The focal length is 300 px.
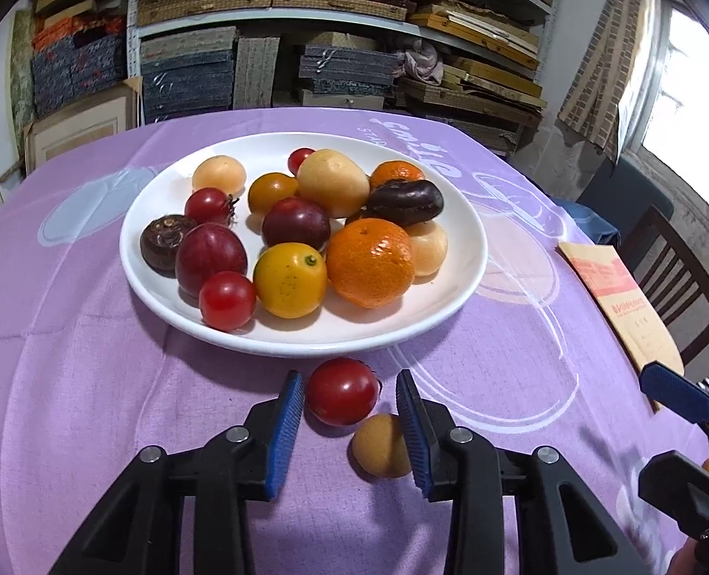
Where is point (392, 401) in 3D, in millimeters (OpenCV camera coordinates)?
(19, 57, 142)

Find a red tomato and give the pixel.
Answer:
(343,392)

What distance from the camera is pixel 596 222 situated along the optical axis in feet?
2.719

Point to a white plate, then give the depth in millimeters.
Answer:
(299, 345), 114 millimeters

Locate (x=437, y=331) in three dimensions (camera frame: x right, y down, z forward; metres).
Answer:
(0.051, 0.027, 0.177)

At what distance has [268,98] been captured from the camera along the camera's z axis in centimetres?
103.9

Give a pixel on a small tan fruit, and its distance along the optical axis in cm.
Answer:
[379, 445], 10.4 cm

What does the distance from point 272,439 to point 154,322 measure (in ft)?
0.392

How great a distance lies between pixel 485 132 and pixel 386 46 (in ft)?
2.128

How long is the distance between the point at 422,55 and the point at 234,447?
155.2 cm

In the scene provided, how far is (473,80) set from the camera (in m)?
1.013

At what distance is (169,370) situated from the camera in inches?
5.11

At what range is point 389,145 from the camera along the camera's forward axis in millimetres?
405

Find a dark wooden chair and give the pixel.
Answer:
(679, 273)

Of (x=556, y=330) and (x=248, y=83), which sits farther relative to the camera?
(x=248, y=83)

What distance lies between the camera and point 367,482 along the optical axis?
0.366ft

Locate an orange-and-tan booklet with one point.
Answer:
(615, 287)

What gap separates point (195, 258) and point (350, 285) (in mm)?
78

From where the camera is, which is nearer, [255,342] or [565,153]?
[255,342]

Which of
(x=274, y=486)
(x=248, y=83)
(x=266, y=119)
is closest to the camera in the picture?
(x=274, y=486)

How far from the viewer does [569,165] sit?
3.843 feet

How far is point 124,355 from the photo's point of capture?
12.8cm
